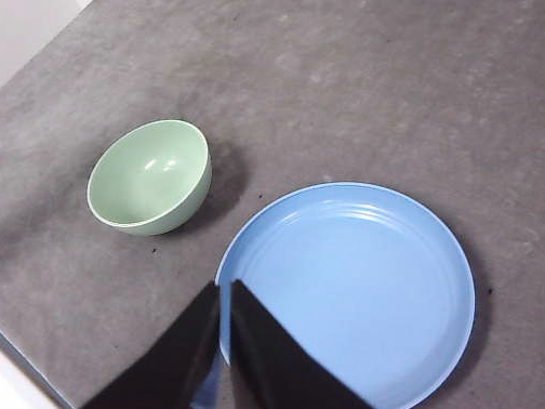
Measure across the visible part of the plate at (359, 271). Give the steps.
Actual size ≈ 19.5 cm
Edges: (228, 246), (469, 332)
Apparent size = sqrt((469 - 228)^2 + (332 - 246)^2) = 256 px
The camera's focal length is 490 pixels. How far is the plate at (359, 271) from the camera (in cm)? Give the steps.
Depth = focal length * actual size / apparent size = 490 * 19.5 / 256 = 37.3 cm
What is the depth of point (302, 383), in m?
0.076
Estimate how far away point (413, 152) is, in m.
0.456
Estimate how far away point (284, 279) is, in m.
0.418
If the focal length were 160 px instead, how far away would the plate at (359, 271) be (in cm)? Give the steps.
Depth = focal length * actual size / apparent size = 160 * 19.5 / 256 = 12.2 cm
